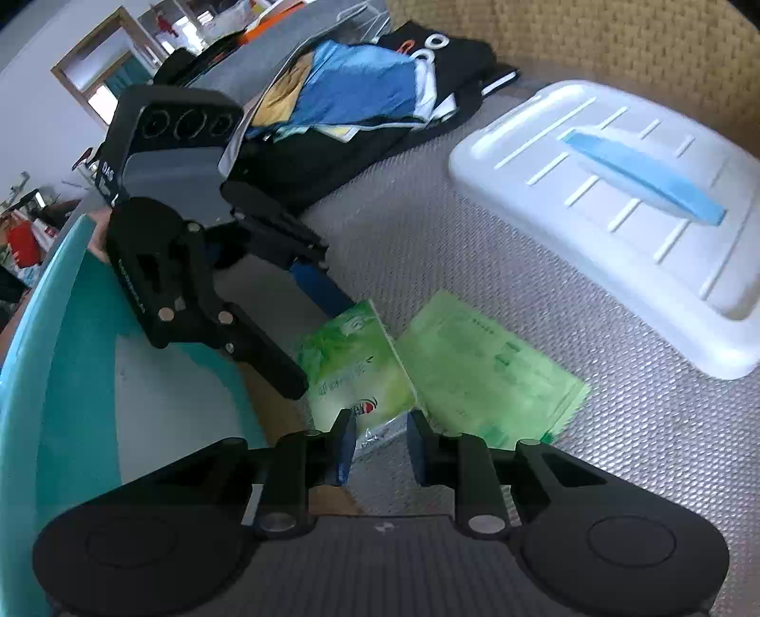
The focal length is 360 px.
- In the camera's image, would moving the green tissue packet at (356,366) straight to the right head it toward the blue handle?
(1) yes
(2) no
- 1
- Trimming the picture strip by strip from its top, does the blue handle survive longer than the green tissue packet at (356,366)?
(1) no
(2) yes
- 1
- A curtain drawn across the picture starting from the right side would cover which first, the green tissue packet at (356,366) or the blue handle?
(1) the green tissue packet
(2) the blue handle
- 2
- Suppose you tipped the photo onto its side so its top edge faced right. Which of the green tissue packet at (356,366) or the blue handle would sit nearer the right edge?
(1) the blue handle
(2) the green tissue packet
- 1
